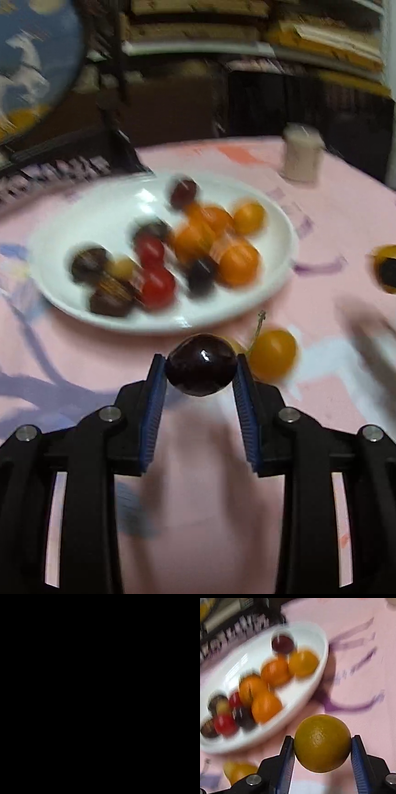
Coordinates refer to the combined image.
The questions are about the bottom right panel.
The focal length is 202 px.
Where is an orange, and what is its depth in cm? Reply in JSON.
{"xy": [322, 744], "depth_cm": 10.9}
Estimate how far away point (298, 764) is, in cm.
18.9
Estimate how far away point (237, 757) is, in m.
0.23
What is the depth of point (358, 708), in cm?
20.7
